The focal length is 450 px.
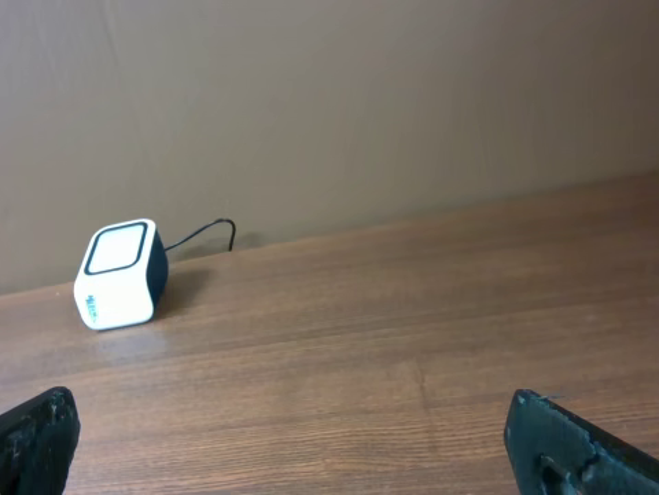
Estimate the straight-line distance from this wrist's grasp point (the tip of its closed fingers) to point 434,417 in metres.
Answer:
0.255

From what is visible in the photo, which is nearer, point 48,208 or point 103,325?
point 103,325

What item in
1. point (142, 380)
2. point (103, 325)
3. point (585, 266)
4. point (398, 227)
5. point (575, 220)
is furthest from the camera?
point (398, 227)

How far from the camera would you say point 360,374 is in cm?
37.1

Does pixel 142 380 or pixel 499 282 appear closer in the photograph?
pixel 142 380

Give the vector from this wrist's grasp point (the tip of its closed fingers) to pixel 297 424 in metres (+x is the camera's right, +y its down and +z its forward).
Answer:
(-0.016, 0.098, 0.240)

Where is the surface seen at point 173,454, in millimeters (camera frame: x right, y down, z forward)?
(-117, 155, 325)

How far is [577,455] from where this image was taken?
7.6cm

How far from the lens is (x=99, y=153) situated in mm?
590

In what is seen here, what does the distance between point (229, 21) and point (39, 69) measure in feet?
0.843

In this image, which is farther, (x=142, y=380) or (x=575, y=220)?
(x=575, y=220)

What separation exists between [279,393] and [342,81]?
39.0 cm

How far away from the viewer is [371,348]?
39.7 cm

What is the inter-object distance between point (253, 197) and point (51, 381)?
33.6cm

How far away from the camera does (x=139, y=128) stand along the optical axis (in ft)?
1.899

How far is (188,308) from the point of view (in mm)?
515

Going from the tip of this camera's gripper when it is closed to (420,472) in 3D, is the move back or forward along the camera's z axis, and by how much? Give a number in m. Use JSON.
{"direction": "forward", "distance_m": 0.189}

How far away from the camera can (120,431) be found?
0.355 metres

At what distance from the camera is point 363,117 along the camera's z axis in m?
0.588

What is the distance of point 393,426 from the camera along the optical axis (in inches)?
12.54

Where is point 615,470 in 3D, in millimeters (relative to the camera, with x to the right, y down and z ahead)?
(41, 32, 68)

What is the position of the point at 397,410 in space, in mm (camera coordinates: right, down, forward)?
(49, 119, 330)

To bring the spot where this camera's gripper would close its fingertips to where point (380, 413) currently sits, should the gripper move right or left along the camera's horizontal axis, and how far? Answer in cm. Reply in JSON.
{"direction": "right", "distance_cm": 4.5}

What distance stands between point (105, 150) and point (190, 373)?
0.357 m

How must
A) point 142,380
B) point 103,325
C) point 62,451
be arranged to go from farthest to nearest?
1. point 103,325
2. point 142,380
3. point 62,451

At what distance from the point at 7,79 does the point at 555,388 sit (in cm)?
69.4

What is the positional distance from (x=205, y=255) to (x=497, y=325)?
43.0 centimetres
